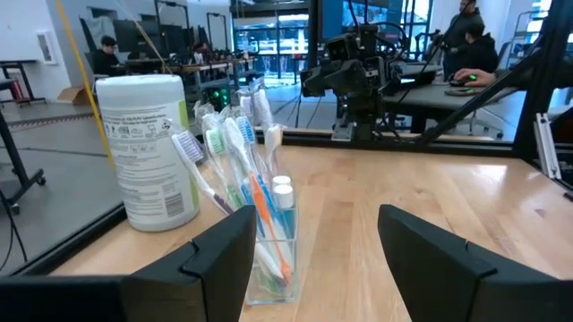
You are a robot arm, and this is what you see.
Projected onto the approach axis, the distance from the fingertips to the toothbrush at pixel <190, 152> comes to 6.4 in.
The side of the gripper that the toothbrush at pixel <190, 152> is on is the left.
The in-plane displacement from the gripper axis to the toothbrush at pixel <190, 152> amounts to 4.1 in to the left and 1.1 in down.
